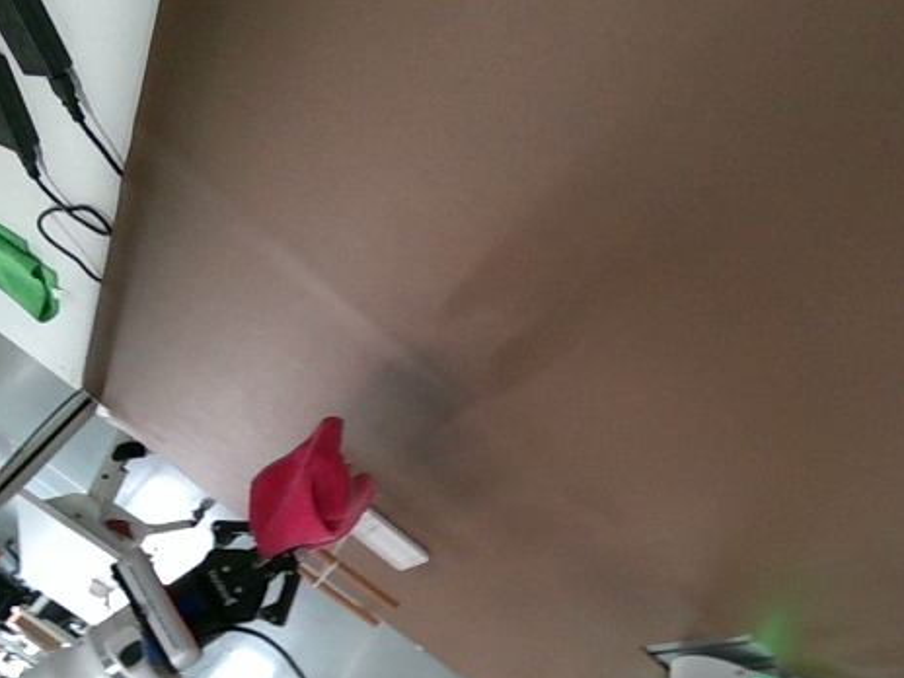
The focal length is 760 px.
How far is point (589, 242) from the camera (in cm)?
62.3
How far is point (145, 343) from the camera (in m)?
1.15
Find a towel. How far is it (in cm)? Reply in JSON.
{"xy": [302, 491], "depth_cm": 72.4}
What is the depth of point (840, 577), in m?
0.79
